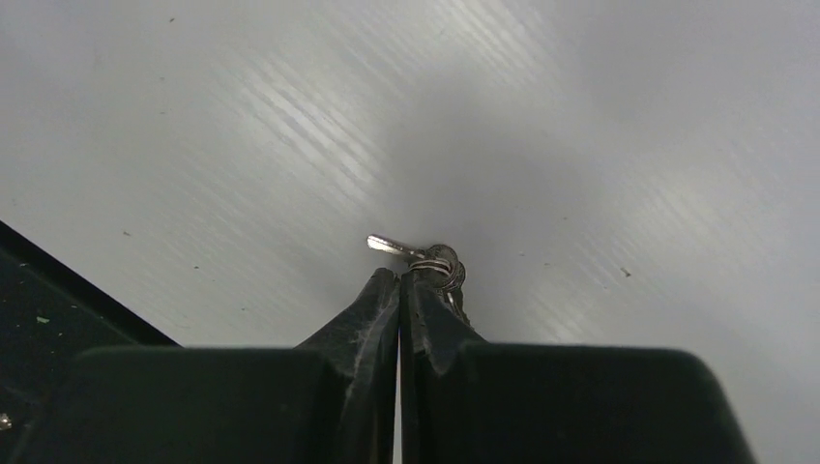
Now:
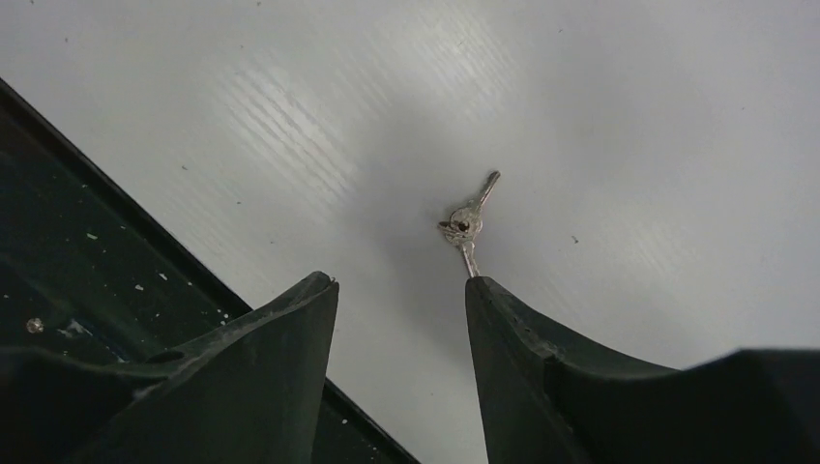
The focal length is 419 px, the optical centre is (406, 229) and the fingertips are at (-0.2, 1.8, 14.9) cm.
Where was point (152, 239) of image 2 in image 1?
[110, 316]
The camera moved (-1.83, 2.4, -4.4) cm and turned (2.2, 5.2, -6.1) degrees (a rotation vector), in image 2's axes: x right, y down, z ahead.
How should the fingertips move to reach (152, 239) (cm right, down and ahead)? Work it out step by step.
Same point in image 1: (110, 316)
Lens distortion: small
Without the rotation = (110, 316) rotated by (-2.2, -5.2, 6.1) degrees = (37, 303)
Disparity in x = 37 - 152 = -115 px
Pixels from centre = 37 - 406 = -369 px
Depth = (focal length * move right - pixels from centre * move ahead) / disparity = (419 * (-1.83) - (-369) * (-4.4)) / (-115) = (-766.77 - 1623.6) / (-115) = -2390.37 / (-115) = 20.8 cm
Right of the camera ~ -12.8 cm
Down from the camera ~ 0.5 cm
Offset = (right, down, depth) - fingertips = (-12.8, 0.5, 20.8) - (-0.2, 1.8, 14.9) = (-12.6, -1.3, 5.9) cm
Between the fingers? no
